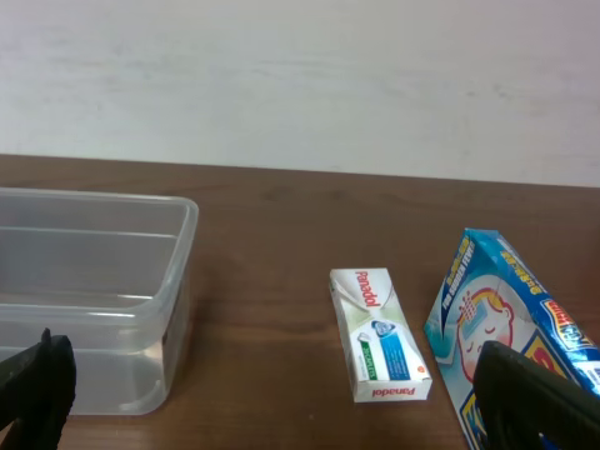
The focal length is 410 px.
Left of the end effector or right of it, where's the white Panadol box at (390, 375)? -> Right
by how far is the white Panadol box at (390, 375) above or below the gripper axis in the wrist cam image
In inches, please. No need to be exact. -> Down: 5 inches
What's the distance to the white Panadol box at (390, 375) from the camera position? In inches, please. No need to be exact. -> ~11 inches
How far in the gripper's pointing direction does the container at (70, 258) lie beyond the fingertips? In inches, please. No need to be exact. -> ~9 inches
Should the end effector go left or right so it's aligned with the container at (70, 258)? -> Left
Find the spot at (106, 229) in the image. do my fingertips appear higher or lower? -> Lower
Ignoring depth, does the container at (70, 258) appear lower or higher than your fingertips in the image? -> Higher
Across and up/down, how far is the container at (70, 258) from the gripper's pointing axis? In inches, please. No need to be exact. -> Left: 7 inches and down: 4 inches
